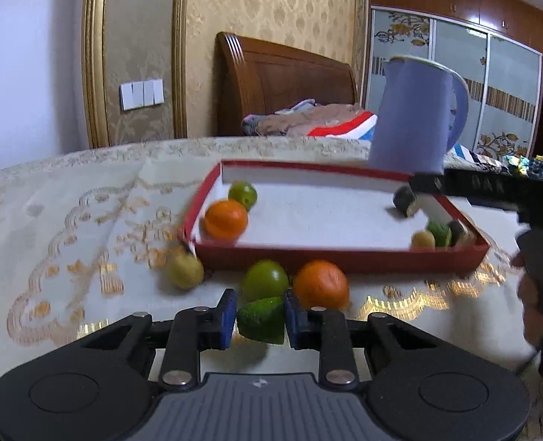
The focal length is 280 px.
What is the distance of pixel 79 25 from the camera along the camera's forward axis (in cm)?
52.3

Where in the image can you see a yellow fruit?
(186, 272)

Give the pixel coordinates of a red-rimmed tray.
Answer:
(340, 258)

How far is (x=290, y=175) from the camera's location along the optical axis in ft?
1.283

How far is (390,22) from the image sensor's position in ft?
8.576

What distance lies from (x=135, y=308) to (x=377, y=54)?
3.839 meters

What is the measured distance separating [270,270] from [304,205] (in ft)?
0.532

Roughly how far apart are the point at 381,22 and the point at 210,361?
12.898ft

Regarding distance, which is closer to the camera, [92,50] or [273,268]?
[273,268]

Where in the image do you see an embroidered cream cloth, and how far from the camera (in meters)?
(75,222), 0.282 meters

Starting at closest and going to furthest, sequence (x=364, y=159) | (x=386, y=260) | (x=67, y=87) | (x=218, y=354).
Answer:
(x=218, y=354)
(x=386, y=260)
(x=364, y=159)
(x=67, y=87)

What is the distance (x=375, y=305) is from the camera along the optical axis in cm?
21.3

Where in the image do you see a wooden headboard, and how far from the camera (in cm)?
[281, 78], 138.5 cm

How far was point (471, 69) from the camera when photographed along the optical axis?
226.9 centimetres

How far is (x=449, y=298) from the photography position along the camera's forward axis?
221mm

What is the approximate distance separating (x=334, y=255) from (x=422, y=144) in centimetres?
32.4

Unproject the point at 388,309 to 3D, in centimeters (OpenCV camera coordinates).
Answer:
(9.8, 7.3, 21.0)

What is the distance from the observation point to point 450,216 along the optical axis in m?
0.322

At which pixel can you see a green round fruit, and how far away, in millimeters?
(242, 193), 311 millimeters

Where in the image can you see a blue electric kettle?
(416, 115)

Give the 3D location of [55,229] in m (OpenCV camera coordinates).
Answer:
(-0.263, 0.009, 0.264)

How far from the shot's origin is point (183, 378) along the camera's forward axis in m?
0.058

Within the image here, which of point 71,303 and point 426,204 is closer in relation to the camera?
point 71,303
